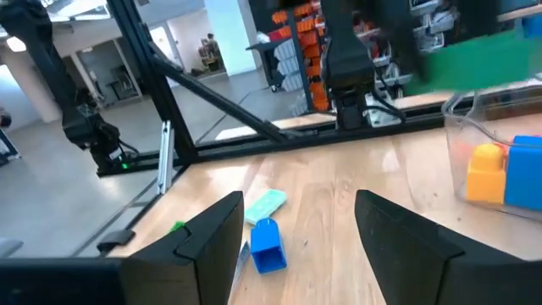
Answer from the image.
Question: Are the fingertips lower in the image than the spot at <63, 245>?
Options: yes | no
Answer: no

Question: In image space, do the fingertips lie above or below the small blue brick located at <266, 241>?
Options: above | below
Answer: above

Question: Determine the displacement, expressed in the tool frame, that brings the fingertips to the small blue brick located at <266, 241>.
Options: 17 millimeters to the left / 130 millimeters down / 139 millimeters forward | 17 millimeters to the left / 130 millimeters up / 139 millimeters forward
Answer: 17 millimeters to the left / 130 millimeters down / 139 millimeters forward

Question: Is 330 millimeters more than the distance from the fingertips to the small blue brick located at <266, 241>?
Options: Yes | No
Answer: Yes

